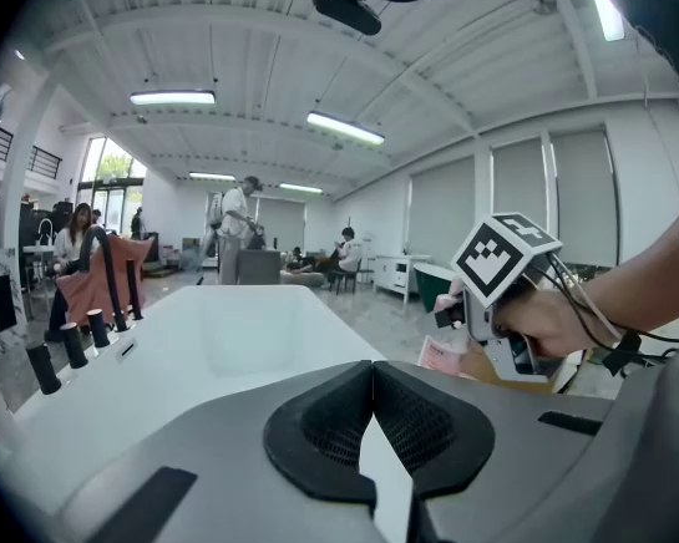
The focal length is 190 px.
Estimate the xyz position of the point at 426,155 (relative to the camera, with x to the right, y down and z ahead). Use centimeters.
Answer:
(158.8, -222.9, 298.3)

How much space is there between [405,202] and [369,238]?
4.540 ft

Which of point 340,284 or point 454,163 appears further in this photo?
point 340,284

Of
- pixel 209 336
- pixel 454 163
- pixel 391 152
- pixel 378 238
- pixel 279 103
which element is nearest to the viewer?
pixel 209 336

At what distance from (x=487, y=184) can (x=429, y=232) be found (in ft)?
4.208

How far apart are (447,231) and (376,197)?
220.8 centimetres

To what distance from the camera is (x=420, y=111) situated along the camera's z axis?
2046 millimetres

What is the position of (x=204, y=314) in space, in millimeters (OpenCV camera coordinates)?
(-772, 242, 976)

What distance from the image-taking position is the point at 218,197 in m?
2.230

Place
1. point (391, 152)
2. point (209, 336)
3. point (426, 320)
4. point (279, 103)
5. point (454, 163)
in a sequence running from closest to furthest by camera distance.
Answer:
point (426, 320) → point (209, 336) → point (279, 103) → point (454, 163) → point (391, 152)

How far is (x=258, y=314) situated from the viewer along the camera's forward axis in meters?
1.087

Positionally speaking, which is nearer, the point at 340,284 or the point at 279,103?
the point at 279,103

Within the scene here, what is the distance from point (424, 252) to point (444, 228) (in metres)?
0.579

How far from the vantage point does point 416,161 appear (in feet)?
10.601

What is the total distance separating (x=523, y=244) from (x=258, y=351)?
1.231 metres

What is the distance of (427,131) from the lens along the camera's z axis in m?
2.466

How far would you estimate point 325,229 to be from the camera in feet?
18.634

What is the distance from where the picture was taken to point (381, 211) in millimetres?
4269

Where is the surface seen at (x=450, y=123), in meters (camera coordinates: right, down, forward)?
(1.623, -2.302, 2.138)

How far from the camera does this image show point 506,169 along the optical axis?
1.824 m

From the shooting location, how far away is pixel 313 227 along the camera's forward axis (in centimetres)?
552.6

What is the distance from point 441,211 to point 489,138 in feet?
4.599

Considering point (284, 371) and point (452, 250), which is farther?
point (452, 250)
